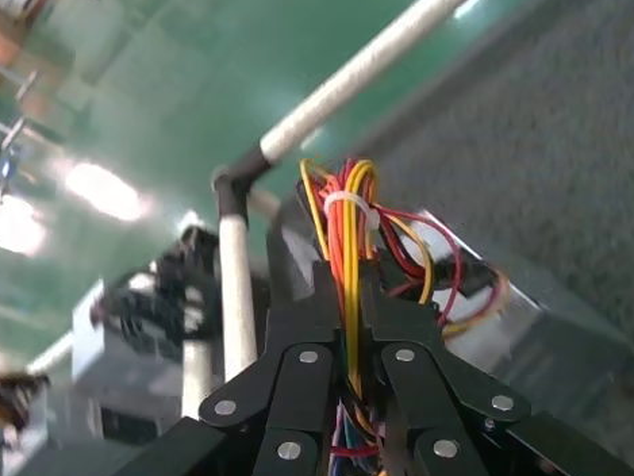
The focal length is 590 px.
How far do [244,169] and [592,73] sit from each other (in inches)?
13.42

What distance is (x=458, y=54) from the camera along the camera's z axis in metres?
0.577

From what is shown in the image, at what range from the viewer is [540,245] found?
0.434 m

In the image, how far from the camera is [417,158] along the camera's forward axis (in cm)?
56.3

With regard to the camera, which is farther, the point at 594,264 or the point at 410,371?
the point at 594,264

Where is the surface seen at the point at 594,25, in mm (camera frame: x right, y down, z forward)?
(221, -169, 482)

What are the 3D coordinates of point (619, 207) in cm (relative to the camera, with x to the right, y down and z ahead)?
(20.5, -2.0, 40.4)

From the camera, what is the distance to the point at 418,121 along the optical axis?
58.2 centimetres

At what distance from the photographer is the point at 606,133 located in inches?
17.10

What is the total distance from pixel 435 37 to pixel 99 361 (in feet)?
1.511

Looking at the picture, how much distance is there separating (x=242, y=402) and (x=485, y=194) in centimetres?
41.7

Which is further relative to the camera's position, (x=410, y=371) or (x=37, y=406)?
(x=37, y=406)

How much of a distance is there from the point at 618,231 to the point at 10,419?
57.2cm

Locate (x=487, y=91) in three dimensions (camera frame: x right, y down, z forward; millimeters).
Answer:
(151, -129, 533)

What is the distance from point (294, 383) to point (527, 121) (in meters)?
0.435

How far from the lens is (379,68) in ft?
1.835

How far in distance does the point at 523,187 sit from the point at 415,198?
0.347ft

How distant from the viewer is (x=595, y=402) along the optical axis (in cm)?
35.9

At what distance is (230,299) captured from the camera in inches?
21.53

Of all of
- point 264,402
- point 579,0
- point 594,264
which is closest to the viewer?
point 264,402

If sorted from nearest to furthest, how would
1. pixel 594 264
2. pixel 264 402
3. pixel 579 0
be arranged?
pixel 264 402 < pixel 594 264 < pixel 579 0

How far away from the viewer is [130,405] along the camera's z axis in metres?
0.604
